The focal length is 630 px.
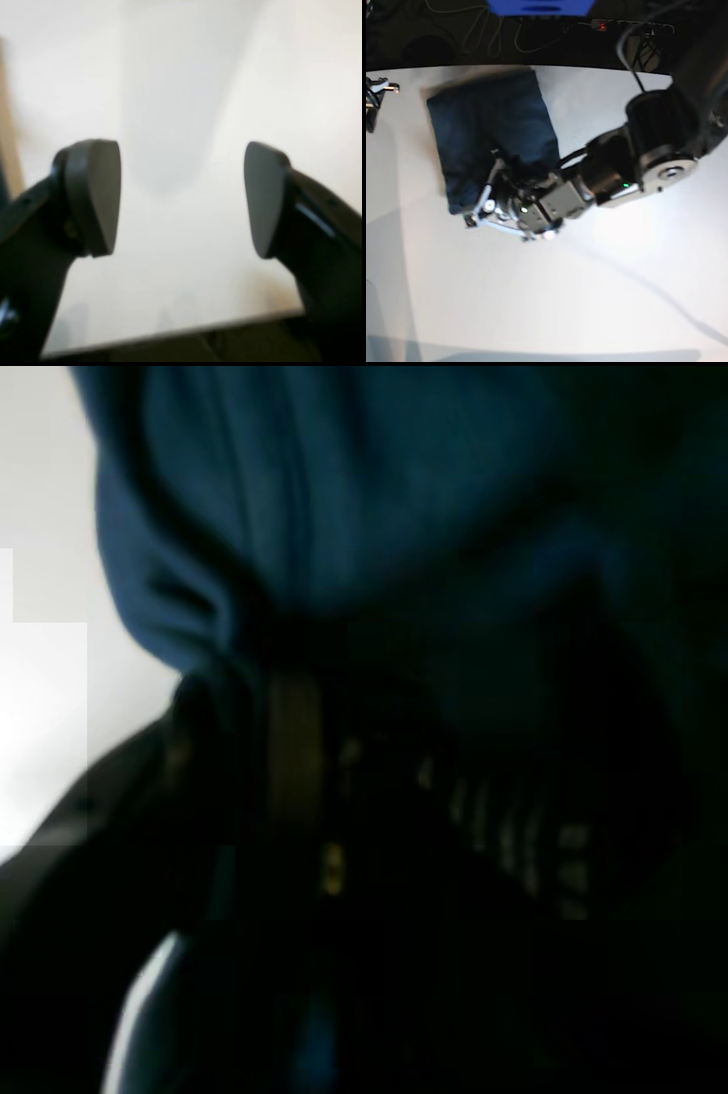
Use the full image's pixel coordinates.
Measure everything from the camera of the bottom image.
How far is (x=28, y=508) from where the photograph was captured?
105 millimetres

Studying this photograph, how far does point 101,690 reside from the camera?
0.374 ft

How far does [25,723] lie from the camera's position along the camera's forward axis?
0.112 metres

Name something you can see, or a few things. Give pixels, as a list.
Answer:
- t-shirt (329, 477)

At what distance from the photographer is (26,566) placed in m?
0.107
